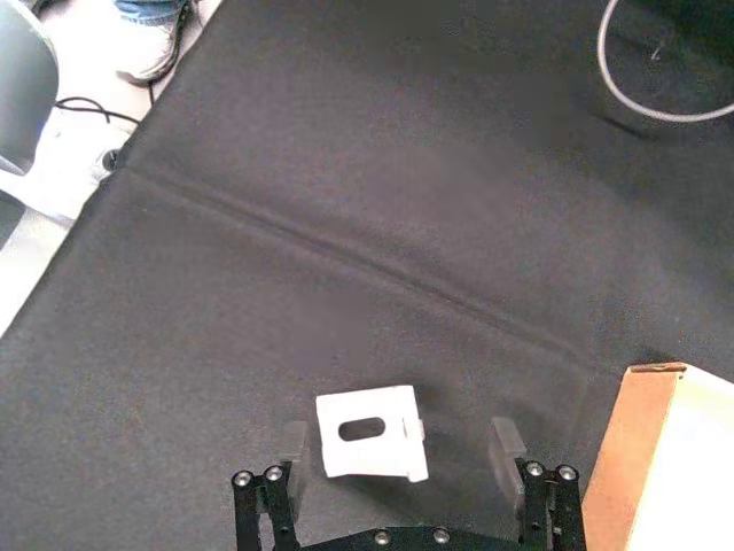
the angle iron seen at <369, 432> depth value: 8.1 inches
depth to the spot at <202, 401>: 8.1 inches
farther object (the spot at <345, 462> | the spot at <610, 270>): the spot at <610, 270>
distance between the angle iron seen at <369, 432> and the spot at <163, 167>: 6.5 inches
